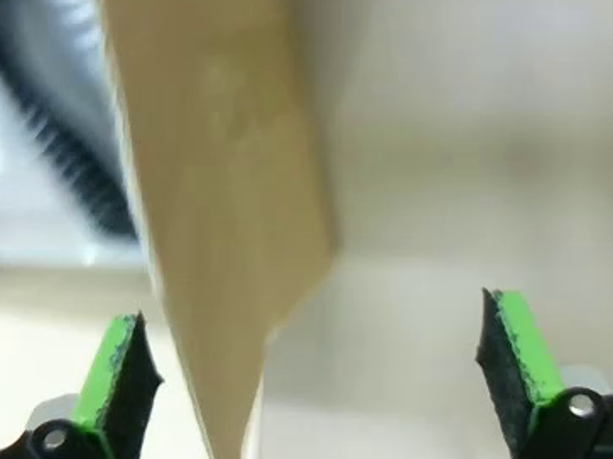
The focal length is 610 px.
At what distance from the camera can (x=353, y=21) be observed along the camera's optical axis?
0.327 meters

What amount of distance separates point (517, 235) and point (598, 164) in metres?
0.062

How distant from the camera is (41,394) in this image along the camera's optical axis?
1.169 ft

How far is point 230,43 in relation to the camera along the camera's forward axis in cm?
27.6

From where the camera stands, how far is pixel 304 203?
0.350 metres

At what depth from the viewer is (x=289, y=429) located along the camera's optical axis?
467mm

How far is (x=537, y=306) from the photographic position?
13.81 inches

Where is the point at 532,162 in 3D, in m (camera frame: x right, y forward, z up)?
(0.124, 0.321, 0.035)

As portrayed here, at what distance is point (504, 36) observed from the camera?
301mm

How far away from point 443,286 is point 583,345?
96 millimetres

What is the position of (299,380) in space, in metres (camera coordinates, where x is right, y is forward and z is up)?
(-0.005, 0.441, -0.111)

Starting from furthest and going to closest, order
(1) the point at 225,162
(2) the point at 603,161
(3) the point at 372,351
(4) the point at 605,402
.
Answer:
(3) the point at 372,351, (2) the point at 603,161, (1) the point at 225,162, (4) the point at 605,402

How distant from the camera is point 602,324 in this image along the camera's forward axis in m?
0.338

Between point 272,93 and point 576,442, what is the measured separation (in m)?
0.260

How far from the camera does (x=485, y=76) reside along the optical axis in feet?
1.025

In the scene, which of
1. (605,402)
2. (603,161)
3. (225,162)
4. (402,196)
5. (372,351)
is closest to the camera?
(605,402)

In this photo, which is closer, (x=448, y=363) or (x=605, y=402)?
(x=605, y=402)

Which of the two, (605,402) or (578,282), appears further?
(578,282)

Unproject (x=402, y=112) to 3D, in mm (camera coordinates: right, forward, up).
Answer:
(54, 338, 65)

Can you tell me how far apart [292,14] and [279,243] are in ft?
0.434

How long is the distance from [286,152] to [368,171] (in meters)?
0.056

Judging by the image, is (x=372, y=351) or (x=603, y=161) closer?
(x=603, y=161)

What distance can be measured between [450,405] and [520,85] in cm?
21.8
